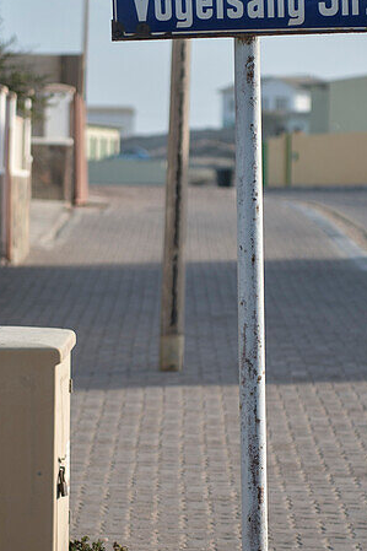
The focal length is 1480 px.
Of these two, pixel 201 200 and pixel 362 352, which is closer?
pixel 362 352

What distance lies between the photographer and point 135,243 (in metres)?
24.6

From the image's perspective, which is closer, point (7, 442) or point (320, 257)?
point (7, 442)

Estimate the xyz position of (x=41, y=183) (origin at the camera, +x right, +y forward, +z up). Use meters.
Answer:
(-3.09, 32.24, 2.00)

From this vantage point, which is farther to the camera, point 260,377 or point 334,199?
point 334,199

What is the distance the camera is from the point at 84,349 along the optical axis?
48.1ft

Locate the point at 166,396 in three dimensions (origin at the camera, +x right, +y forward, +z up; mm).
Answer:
(-144, 12453, -1020)

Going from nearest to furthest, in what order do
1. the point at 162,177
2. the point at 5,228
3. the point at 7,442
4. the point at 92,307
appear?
1. the point at 7,442
2. the point at 92,307
3. the point at 5,228
4. the point at 162,177

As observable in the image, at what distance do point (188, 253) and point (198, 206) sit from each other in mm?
9933

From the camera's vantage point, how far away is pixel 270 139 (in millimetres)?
71830

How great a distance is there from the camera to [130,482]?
9.50 meters

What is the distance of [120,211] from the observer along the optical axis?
31509mm

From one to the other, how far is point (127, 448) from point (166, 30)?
19.8 ft

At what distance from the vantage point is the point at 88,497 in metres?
9.06

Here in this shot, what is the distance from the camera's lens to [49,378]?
6002 millimetres

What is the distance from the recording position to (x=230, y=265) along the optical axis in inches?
846

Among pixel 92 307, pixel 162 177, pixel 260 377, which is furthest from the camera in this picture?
pixel 162 177

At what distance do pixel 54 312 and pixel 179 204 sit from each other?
3.73 meters

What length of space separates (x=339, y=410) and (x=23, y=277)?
8.98 metres

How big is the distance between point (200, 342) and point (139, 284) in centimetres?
442

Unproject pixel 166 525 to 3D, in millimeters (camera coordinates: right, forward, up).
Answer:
(-97, 8407, -1418)

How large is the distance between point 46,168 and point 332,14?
90.7ft

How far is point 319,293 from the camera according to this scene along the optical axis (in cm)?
1824
